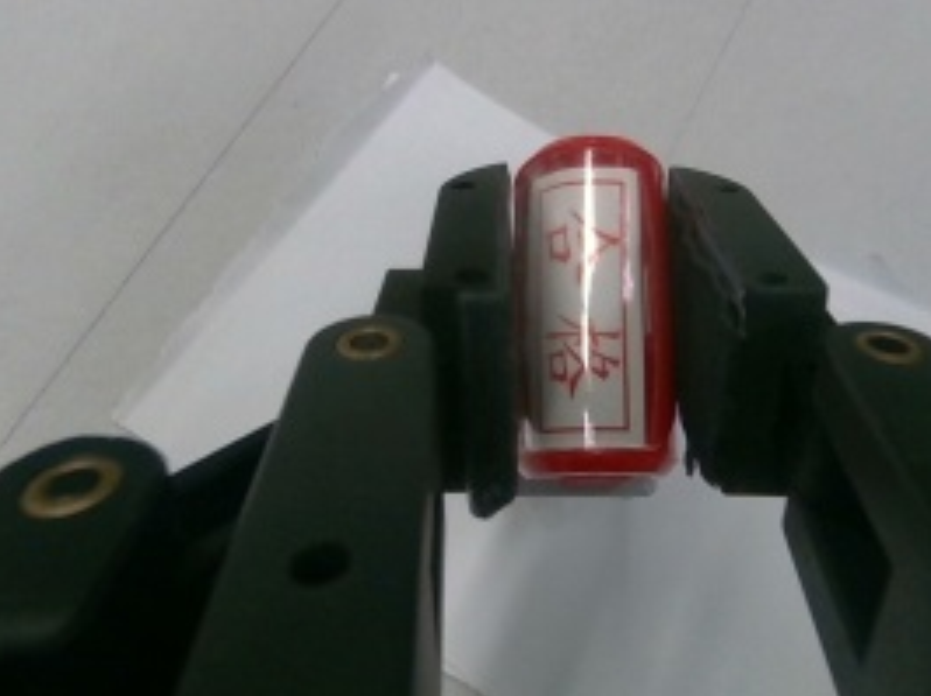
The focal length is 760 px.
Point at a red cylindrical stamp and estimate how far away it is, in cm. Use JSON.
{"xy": [589, 187], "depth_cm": 10.6}
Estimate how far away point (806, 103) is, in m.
0.19
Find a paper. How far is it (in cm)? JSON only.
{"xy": [624, 613], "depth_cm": 14.4}
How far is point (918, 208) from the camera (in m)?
0.18
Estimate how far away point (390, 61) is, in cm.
18.5
